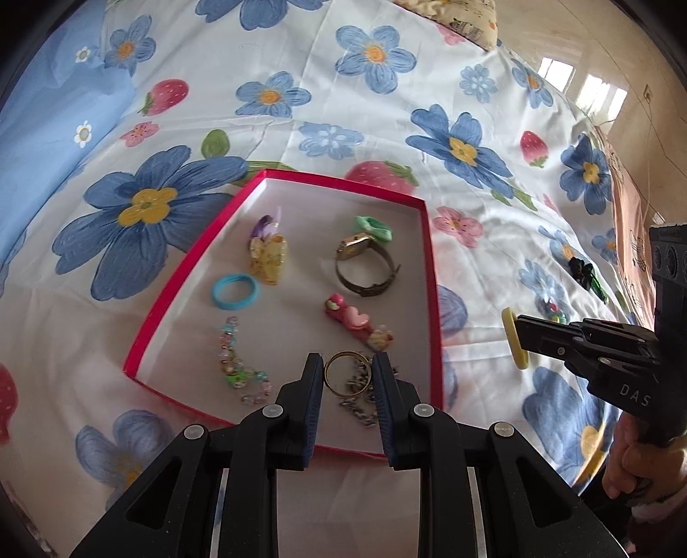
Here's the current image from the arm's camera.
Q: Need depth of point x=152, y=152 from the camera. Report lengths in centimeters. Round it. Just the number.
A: 29
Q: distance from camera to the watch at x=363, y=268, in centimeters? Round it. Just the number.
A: 26
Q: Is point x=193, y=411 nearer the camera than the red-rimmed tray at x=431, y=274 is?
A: Yep.
